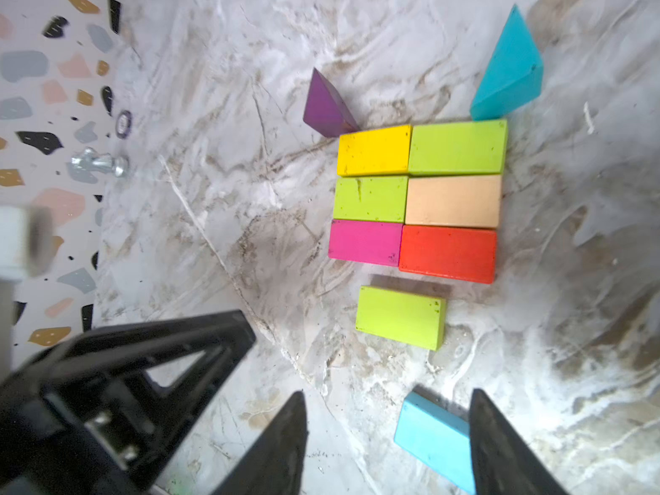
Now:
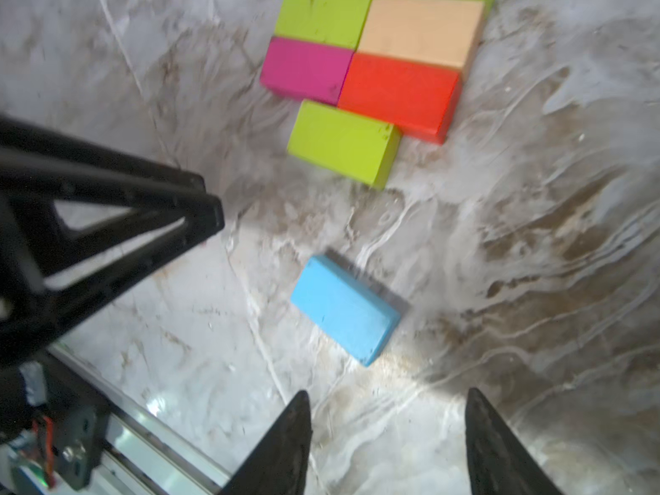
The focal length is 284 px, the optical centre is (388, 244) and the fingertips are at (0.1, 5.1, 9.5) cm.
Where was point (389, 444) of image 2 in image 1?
out of view
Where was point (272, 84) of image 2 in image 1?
[340, 257]
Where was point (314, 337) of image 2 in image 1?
[420, 470]
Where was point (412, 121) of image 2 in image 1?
[464, 275]
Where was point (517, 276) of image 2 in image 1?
[595, 390]
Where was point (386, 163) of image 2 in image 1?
[442, 326]
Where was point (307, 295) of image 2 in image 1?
[409, 435]
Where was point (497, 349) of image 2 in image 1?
[598, 463]
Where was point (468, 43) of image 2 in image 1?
[497, 208]
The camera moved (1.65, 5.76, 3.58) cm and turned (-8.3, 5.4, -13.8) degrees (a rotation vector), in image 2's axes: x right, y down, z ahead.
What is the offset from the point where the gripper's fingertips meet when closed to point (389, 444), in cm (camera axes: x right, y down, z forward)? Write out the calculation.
In image 1: out of view, so can't triangulate
Depth by eye ≈ 15.1 cm
Right of the camera ≈ 0.0 cm
Down from the camera ≈ 9.9 cm
Offset = (right, down, depth) - fingertips = (0.0, 9.9, 15.1) - (0.1, 5.1, 9.5) = (-0.1, 4.8, 5.6) cm
Between the fingers? no
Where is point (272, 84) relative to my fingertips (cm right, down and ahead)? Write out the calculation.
In image 1: (340, 257)
Lens distortion: small, but non-square pixels can throw off triangulation
Depth by eye ≈ 17.0 cm
Right of the camera ≈ -7.0 cm
Down from the camera ≈ -8.9 cm
Offset = (right, down, depth) - fingertips = (-7.0, -8.9, 17.0) - (0.1, 5.1, 9.5) = (-7.1, -14.0, 7.5) cm
Between the fingers? no
